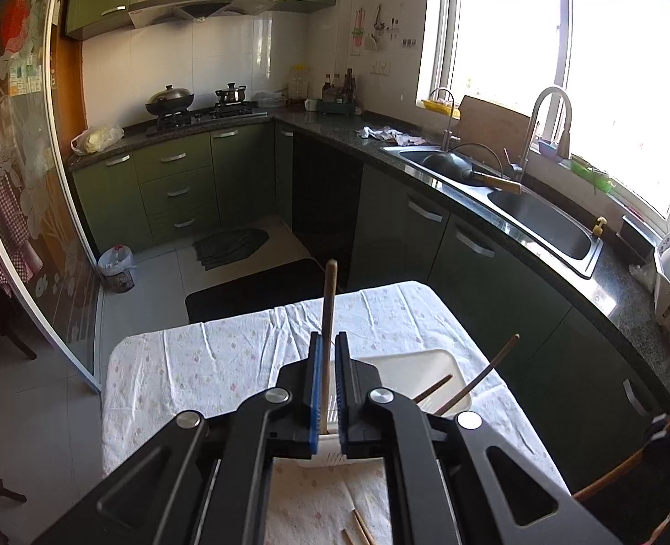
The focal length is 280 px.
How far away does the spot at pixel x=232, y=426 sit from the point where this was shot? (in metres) 0.064
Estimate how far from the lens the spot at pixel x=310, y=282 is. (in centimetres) 154.8
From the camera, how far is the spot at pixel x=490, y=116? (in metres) 0.951
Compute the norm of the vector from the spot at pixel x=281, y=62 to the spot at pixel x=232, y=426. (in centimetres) 240.0
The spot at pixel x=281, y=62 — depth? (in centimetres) 172.7
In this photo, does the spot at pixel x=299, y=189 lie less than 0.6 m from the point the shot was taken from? No
